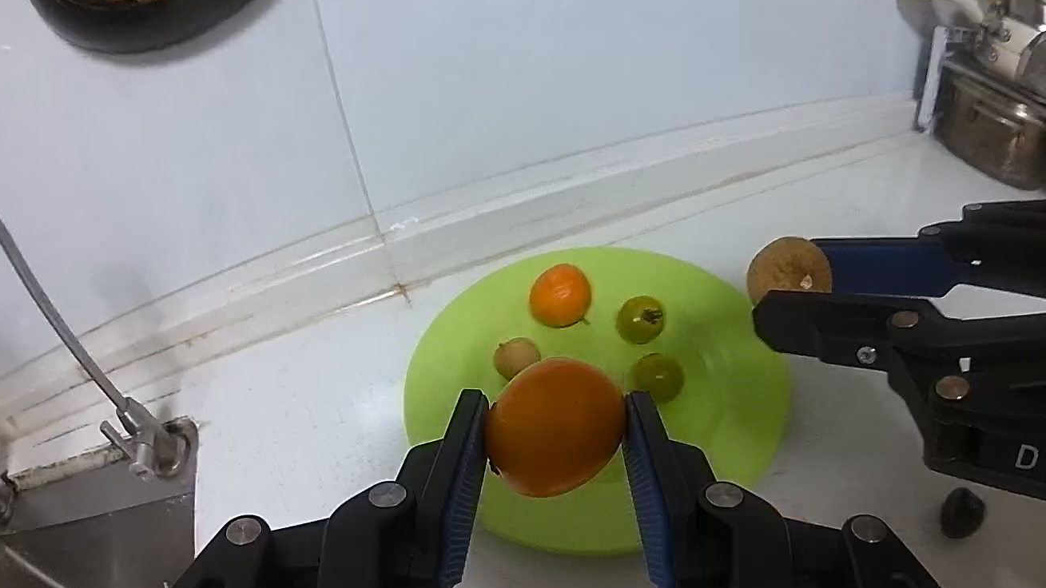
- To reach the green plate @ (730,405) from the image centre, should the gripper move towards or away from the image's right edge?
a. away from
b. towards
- b.
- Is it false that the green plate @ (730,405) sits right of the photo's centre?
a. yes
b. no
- b.
